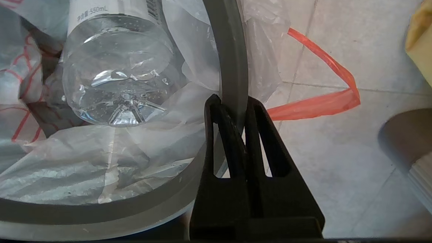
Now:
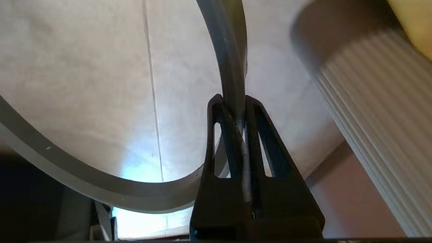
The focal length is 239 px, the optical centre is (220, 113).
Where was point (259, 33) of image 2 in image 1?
[354, 133]
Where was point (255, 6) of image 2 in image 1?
[354, 116]
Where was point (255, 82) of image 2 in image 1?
[345, 169]
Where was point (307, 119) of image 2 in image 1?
[387, 211]
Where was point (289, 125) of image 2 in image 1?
[369, 213]
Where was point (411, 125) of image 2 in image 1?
out of view
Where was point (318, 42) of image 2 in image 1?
[407, 144]
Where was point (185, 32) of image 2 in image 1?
[305, 129]
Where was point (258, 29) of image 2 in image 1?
[354, 130]
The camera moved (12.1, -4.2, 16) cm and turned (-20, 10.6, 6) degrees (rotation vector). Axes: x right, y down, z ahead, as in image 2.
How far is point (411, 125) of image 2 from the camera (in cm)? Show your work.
In image 1: out of view, so can't triangulate
Estimated depth ≈ 20.2 cm
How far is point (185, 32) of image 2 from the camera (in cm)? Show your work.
In image 1: (305, 129)
Lens distortion: small
With the camera's turn undone = (305, 129) rotated by (20, -10.6, -6) degrees = (257, 38)
Disparity in x = 257 − 185 = 72 px
Pixels from centre = 257 − 220 = 37 px
Depth = (focal length × move right − pixels from centre × move ahead) ÷ disparity = (239 × 12.1 − 37 × 16) ÷ 72 = (2891.9 − 592) ÷ 72 = 2299.9 ÷ 72 = 31.9 cm
